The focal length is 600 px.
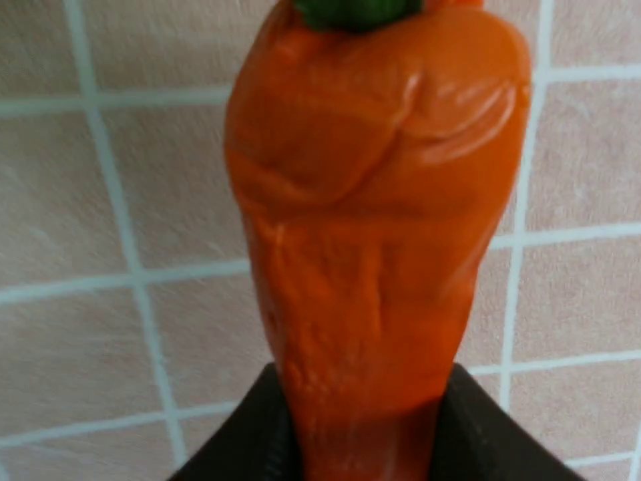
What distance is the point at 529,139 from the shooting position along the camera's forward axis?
151mm

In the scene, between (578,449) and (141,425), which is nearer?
(141,425)

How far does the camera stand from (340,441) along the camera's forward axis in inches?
3.43

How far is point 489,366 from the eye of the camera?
0.598 ft

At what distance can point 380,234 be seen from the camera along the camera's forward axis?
7.2 cm

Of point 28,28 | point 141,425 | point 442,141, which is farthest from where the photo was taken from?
point 141,425

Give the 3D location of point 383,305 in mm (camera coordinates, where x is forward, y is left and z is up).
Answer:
(76, -8, -8)

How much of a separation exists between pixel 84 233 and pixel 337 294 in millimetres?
93

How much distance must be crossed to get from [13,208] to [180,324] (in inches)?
1.93

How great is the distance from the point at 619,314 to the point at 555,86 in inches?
2.97

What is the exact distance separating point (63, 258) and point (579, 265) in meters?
0.14

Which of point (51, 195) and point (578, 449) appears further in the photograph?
point (578, 449)

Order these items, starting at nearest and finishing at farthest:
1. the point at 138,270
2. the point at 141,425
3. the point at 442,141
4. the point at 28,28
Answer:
the point at 442,141 → the point at 28,28 → the point at 138,270 → the point at 141,425

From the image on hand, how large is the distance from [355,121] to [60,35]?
0.09 metres

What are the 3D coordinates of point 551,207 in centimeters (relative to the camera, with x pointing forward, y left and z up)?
(16.1, -6.2, 0.9)

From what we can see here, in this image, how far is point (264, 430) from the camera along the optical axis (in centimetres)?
8.9

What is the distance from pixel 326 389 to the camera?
3.25 inches

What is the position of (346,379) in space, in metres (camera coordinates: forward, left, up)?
(0.081, -0.003, -0.019)

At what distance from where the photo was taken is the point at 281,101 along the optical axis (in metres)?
0.07

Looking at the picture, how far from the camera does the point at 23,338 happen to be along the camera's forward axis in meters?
0.16

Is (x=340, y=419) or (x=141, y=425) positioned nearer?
(x=340, y=419)

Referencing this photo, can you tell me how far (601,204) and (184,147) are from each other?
4.32 inches

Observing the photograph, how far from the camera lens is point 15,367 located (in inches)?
6.38
